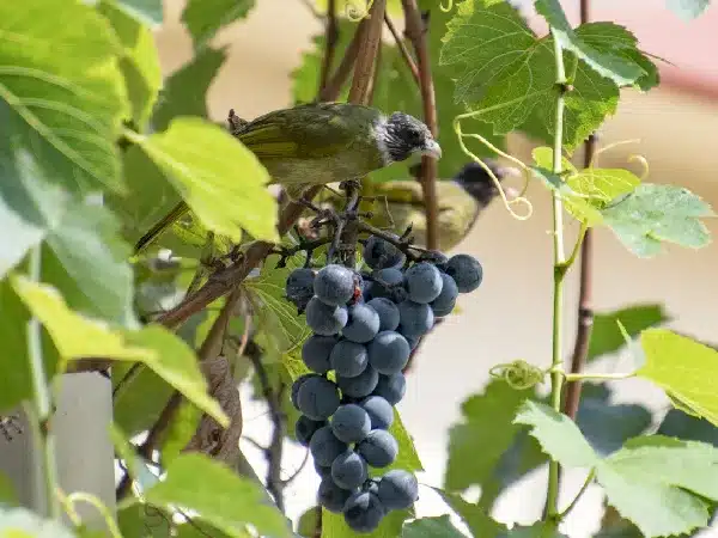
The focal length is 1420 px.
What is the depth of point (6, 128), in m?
0.562
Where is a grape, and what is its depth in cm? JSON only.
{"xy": [317, 398], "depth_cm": 74.6}
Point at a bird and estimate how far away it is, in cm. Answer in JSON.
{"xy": [322, 147], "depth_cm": 98.9}
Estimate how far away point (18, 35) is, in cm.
55.7
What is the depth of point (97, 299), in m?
0.557
